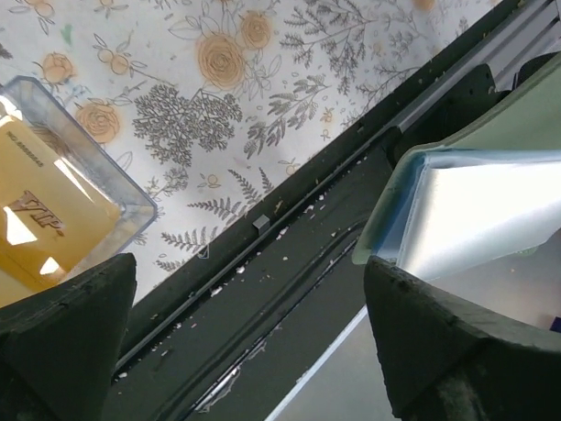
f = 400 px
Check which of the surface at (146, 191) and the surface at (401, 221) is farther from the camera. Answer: surface at (146, 191)
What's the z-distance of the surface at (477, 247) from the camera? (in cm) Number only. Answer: 19.0
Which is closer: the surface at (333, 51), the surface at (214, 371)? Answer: surface at (214, 371)
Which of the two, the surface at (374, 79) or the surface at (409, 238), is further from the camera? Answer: surface at (374, 79)
